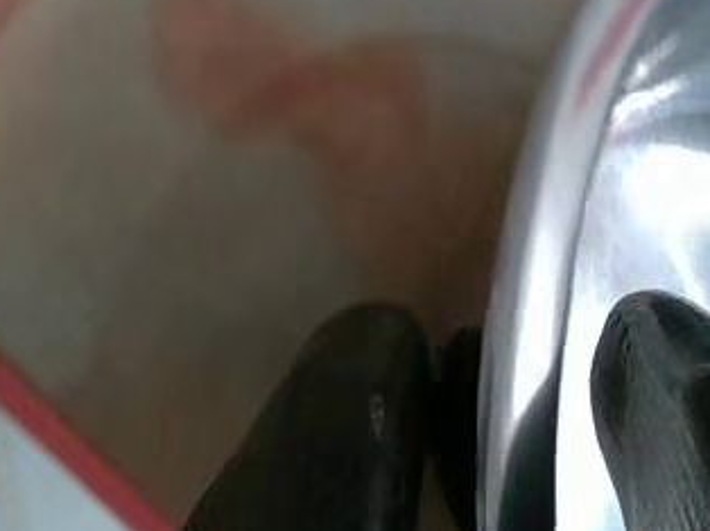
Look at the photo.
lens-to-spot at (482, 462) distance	7.8 centimetres
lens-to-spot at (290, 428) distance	7.1 centimetres
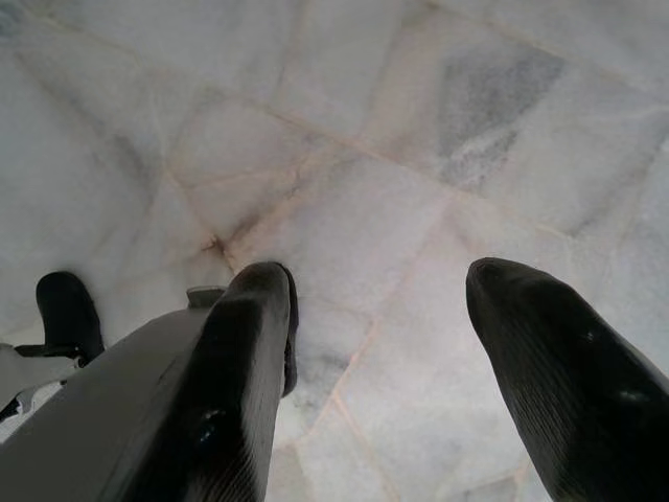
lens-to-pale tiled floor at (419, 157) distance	64.2 centimetres
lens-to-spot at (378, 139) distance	64.3 centimetres
